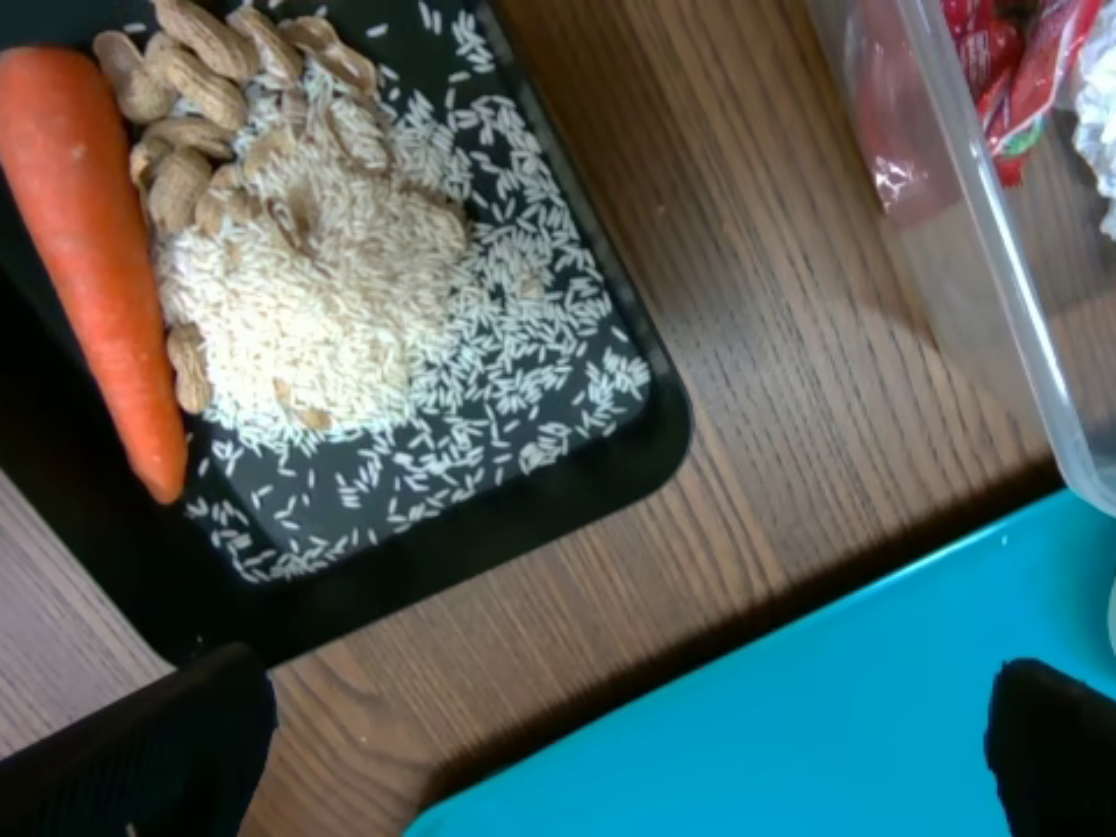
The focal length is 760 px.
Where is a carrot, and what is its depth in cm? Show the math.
Pixel: (59, 138)
Endpoints: (29, 48), (178, 496)
Apparent size = √((178 − 29)² + (496 − 48)²) = 472 px
Real size ≈ 13.3 cm
Depth = focal length × real size ÷ apparent size = 760 × 13.3 ÷ 472 = 21.4 cm
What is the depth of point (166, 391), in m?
0.237
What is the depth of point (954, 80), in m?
0.139
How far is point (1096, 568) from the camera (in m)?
0.281
